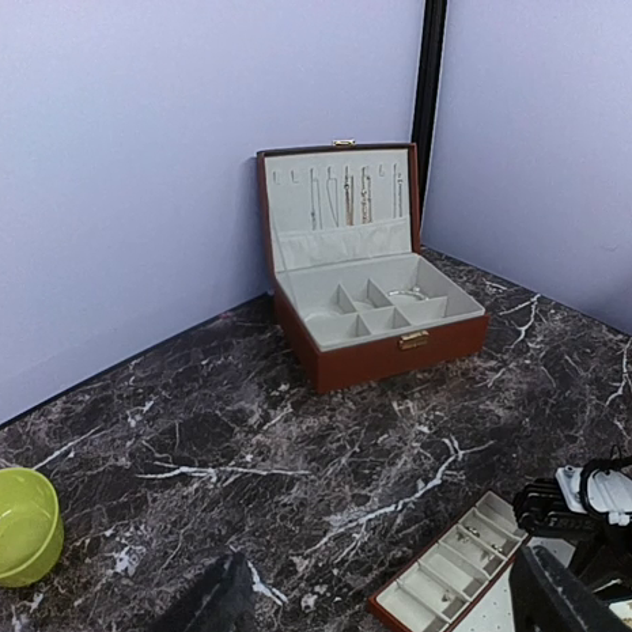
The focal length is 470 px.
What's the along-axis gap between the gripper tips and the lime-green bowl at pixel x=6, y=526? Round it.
Looks like 14cm.
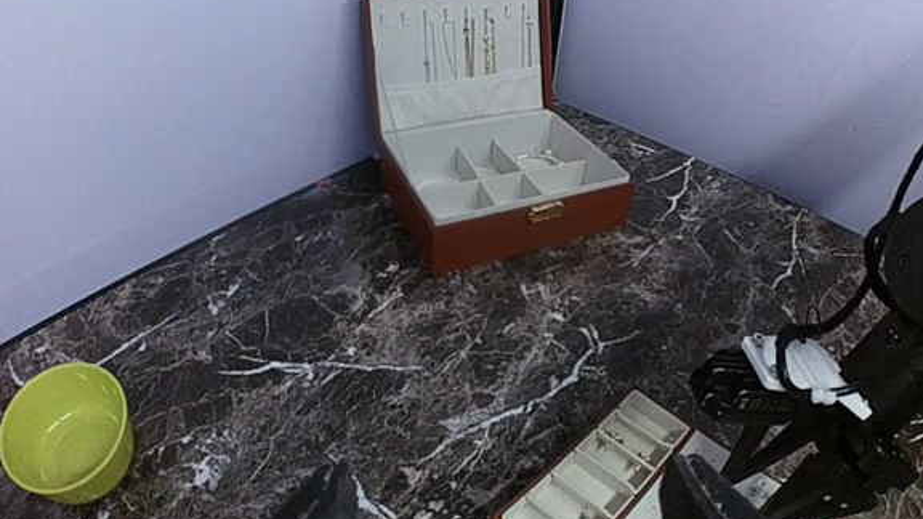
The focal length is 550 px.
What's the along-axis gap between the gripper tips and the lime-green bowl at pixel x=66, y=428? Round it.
Looks like 14cm.
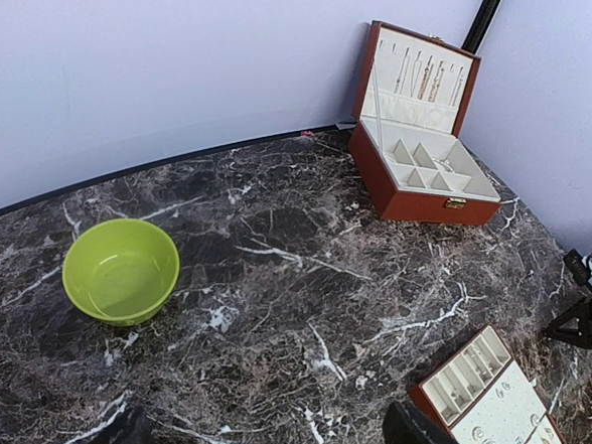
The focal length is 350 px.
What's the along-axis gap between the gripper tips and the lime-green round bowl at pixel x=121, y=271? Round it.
Looks like 24cm.
